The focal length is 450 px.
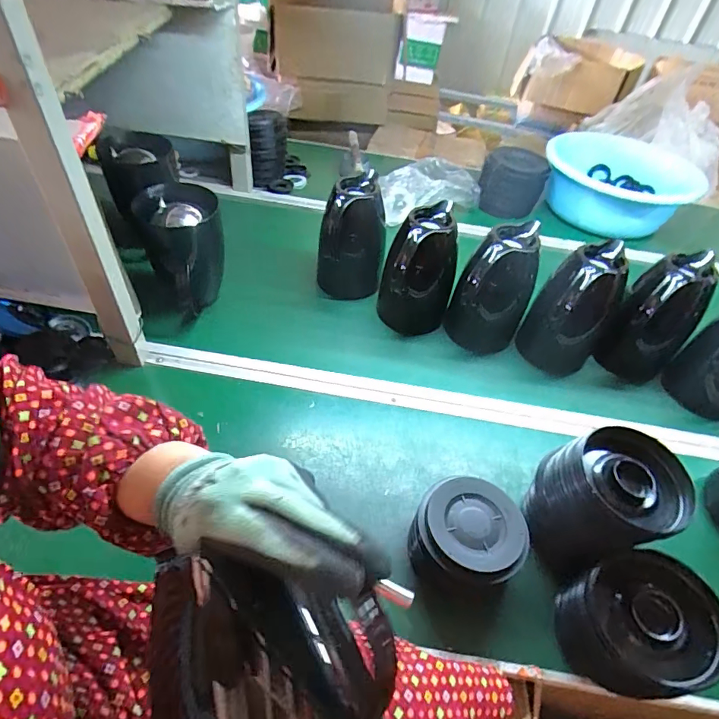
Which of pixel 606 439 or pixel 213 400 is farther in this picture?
pixel 213 400

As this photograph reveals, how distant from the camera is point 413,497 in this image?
0.60m

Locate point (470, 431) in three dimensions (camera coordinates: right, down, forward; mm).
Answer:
(171, 112, 692)

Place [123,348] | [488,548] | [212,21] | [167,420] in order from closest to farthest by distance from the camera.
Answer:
[167,420]
[488,548]
[123,348]
[212,21]

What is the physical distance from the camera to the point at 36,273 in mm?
628

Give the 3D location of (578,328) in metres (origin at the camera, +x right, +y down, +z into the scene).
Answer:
(0.374, -0.053, 0.771)

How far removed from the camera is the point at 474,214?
3.871 feet

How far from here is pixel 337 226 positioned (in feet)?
2.56

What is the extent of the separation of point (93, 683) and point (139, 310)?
0.49 m

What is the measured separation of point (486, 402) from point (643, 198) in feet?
2.56

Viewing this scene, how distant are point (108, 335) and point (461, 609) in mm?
618

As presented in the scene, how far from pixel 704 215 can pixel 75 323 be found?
137.7 centimetres

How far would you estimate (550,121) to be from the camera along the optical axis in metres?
2.42

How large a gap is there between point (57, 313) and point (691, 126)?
199.7 centimetres

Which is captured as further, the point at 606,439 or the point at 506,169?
the point at 506,169

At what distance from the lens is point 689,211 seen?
43.55 inches

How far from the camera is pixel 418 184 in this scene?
1.08m

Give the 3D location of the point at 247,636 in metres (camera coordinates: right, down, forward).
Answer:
(-0.073, 0.180, 0.286)

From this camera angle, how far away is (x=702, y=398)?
2.492ft

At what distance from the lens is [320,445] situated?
2.119 ft

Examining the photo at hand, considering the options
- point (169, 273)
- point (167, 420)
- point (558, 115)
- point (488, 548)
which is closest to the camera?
point (167, 420)

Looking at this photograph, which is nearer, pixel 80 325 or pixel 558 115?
pixel 80 325

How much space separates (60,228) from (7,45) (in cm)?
20.0
